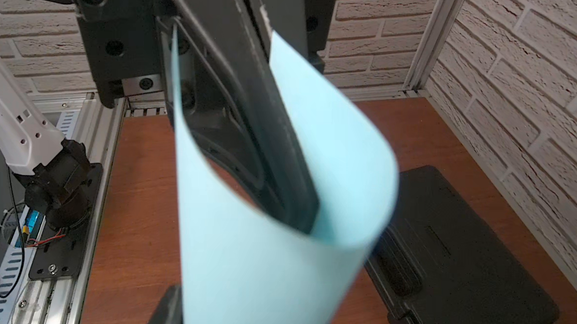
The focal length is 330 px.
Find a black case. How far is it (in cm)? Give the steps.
Pixel: (460, 274)
Endpoints: (389, 323), (494, 232)
Span in the image = √((494 − 389)² + (323 − 232)²) = 139 px
True span ≈ 19.4 cm
Depth = focal length × true span / span in the image = 330 × 19.4 / 139 = 46.1 cm
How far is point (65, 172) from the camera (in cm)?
48.2
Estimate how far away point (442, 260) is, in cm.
43.6
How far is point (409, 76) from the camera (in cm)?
83.6
